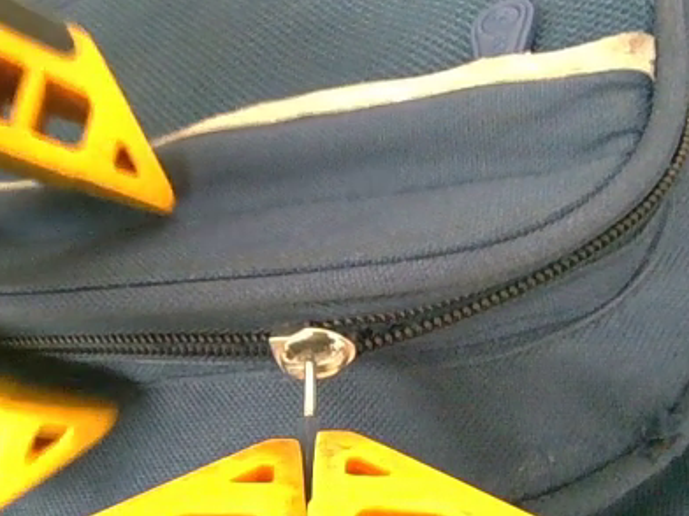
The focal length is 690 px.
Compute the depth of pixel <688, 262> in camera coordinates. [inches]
Approximately 5.0 in
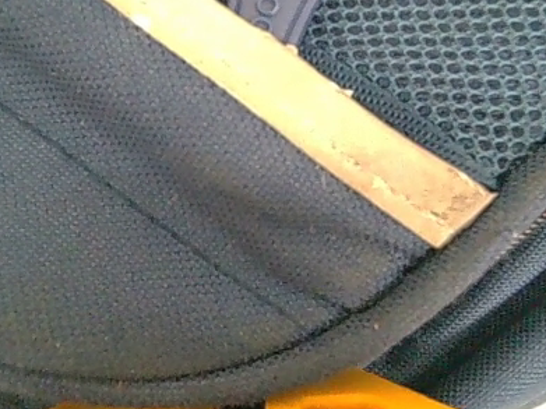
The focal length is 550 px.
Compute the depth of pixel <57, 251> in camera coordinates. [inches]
Approximately 3.0 in
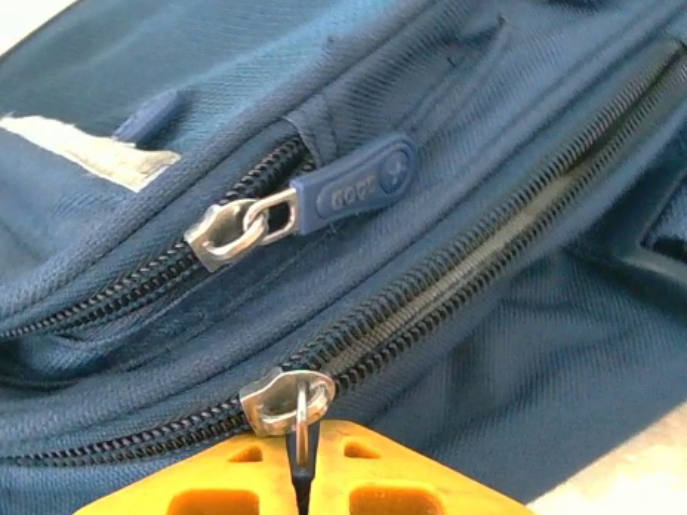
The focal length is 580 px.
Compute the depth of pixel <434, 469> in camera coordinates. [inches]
Approximately 3.0 in
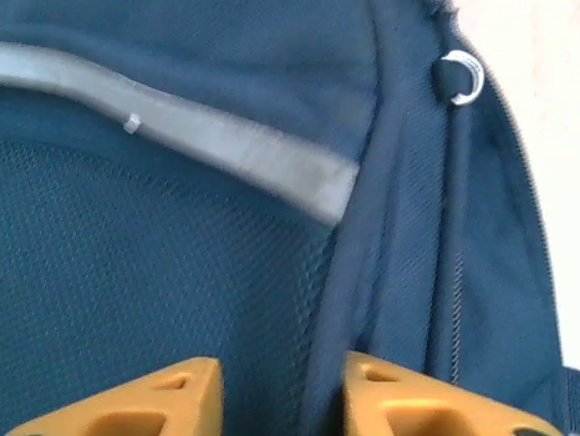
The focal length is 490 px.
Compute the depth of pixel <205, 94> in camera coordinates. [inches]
Approximately 4.2 in
